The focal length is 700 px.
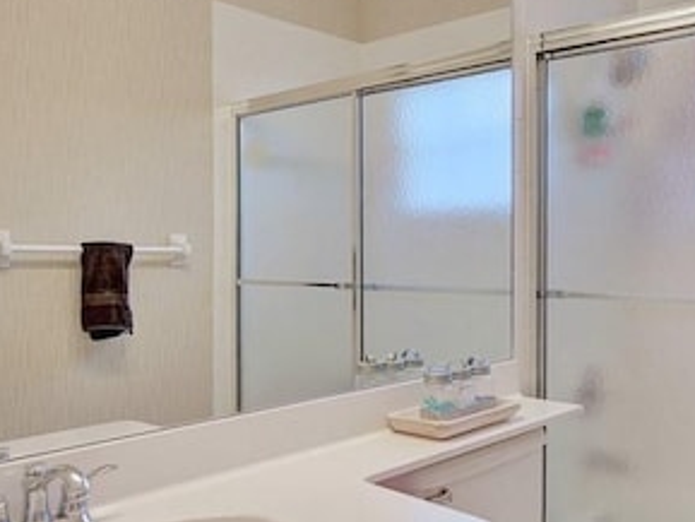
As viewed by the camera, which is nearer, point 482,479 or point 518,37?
point 482,479

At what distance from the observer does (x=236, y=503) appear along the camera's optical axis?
114 centimetres

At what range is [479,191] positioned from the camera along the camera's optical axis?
75.3 inches

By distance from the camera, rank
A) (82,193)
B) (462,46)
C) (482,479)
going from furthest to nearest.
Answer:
(462,46), (482,479), (82,193)

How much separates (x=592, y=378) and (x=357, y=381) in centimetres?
81

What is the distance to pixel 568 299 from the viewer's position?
2008 millimetres

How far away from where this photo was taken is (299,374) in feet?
4.81

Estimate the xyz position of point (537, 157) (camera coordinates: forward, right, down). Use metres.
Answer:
(2.03, 0.58, -0.31)

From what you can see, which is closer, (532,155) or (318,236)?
(318,236)

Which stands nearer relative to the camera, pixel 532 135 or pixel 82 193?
pixel 82 193

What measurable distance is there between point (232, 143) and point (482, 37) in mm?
856

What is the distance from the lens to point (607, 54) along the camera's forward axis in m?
1.92

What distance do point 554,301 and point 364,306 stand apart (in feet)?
2.27

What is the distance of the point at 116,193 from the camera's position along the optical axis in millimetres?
1224

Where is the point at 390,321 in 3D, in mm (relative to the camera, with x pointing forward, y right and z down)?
(1704, 115, 144)

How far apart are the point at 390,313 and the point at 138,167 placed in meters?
0.70

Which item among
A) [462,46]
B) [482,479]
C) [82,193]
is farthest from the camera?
[462,46]

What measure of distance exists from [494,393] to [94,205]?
1.13 meters

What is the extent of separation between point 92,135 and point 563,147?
133cm

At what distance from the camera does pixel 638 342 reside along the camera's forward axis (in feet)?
6.25

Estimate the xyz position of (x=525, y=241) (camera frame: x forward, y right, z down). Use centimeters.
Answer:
(201, 53, -6)

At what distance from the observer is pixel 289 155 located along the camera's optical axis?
1478 mm

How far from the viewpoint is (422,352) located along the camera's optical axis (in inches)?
69.2
